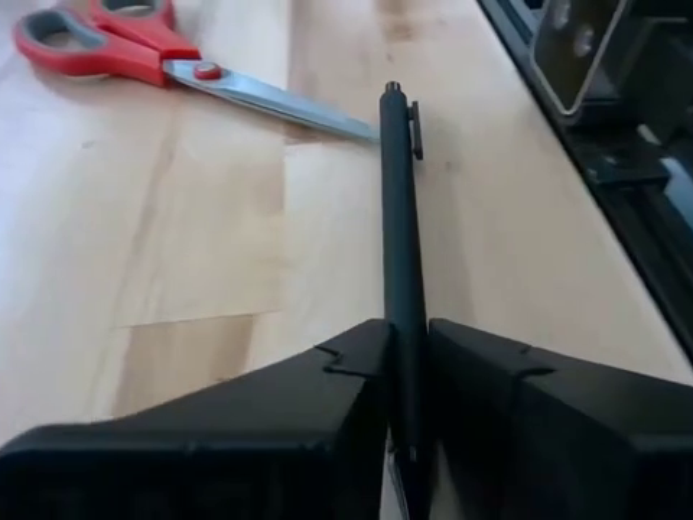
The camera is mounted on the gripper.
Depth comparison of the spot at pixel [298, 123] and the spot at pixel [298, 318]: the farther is the spot at pixel [298, 123].
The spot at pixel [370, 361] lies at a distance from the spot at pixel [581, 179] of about 9.7 cm.
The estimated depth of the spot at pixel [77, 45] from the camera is 19.4 cm.
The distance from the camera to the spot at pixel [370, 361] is 6.8 cm.
